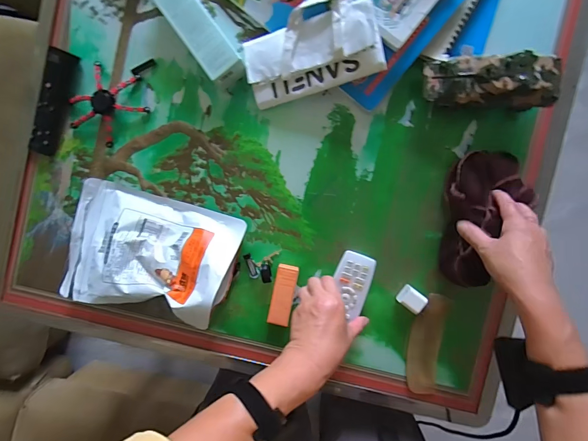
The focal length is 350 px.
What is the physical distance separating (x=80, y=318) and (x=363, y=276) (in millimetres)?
441

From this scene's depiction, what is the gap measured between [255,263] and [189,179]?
0.161 meters

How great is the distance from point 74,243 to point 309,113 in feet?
1.276

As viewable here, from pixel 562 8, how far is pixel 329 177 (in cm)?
40.7

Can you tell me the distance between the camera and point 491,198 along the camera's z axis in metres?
0.466

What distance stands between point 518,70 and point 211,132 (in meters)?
0.410

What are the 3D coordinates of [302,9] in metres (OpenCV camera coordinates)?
(0.012, -0.277, 0.455)

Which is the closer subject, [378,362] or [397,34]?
[397,34]

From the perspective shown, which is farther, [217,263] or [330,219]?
[330,219]

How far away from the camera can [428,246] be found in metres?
0.511

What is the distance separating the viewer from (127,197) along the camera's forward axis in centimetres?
51.6

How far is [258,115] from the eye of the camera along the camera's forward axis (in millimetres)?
516

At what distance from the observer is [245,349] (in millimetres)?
533

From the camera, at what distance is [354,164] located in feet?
1.678

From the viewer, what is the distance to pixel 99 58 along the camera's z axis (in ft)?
1.696

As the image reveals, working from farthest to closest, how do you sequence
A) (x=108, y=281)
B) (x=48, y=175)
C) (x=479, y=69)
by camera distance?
(x=48, y=175) → (x=108, y=281) → (x=479, y=69)

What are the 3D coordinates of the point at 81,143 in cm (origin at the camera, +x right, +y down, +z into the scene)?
(-32.0, -11.6, 52.7)

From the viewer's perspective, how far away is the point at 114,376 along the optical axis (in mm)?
1093

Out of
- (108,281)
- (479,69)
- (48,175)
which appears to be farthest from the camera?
(48,175)

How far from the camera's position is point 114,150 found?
20.76 inches

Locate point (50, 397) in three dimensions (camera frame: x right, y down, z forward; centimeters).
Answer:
(-65.7, 47.7, 95.3)

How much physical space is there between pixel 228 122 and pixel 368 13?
23.6cm
